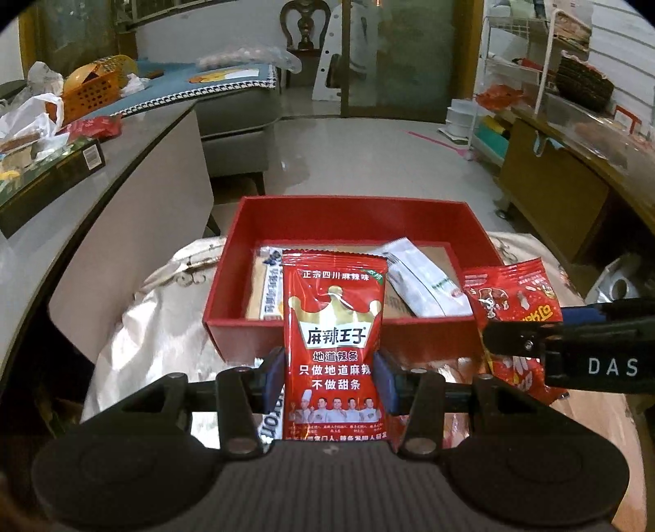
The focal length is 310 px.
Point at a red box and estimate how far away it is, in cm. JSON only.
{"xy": [283, 220], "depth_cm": 36.8}
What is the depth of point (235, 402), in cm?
7.9
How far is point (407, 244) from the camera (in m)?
0.367
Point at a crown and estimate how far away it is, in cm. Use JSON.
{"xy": [337, 313], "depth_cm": 15.9}
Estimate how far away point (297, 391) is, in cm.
14.4
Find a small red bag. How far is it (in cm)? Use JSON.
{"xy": [333, 292], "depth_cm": 16.3}
